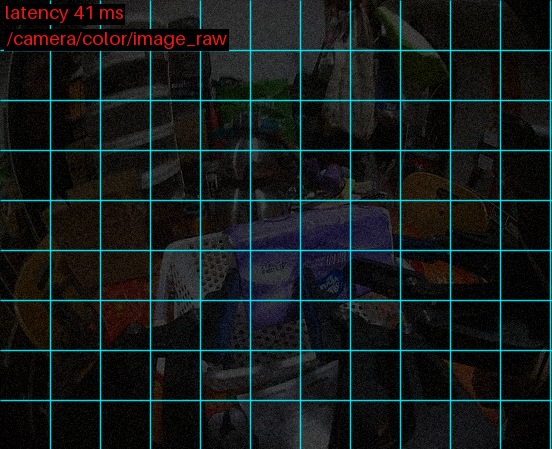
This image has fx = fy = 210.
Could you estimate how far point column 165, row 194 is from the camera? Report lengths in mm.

approx. 481 mm

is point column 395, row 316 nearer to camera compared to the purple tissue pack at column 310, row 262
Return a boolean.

false

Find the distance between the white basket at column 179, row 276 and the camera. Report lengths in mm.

approx. 280 mm

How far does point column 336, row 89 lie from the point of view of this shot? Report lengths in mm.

approx. 689 mm

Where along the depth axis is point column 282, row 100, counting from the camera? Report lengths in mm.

approx. 958 mm

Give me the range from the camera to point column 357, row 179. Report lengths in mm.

approx. 695 mm

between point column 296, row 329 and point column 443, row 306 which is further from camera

point column 296, row 329

